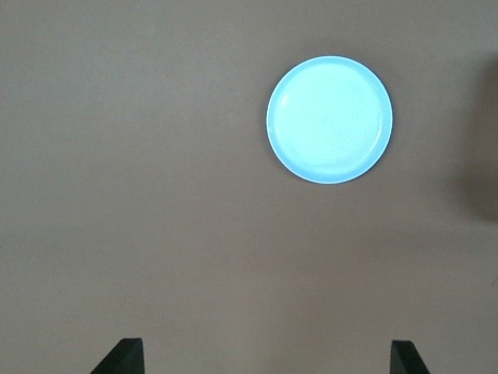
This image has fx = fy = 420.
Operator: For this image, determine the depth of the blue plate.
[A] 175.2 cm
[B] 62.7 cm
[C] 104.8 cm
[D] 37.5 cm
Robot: [B] 62.7 cm
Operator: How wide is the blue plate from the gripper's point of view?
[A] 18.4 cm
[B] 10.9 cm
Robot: [A] 18.4 cm
